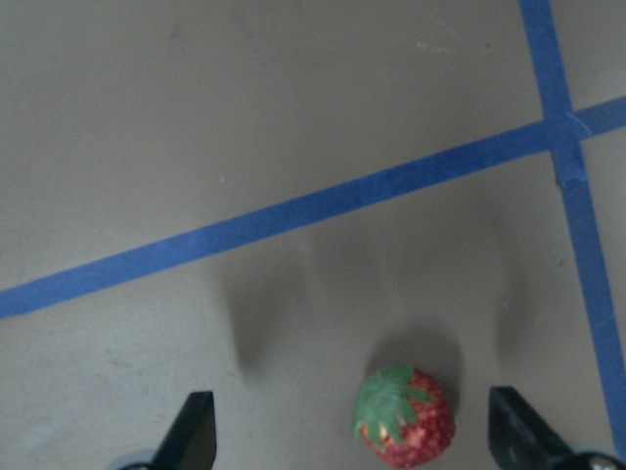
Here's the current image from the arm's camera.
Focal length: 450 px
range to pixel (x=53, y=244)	153 mm.
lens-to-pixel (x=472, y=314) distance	162 mm.
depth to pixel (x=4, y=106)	146 mm.
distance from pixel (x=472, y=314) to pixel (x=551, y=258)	33 mm.
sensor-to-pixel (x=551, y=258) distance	159 mm.
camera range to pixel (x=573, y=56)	149 mm.
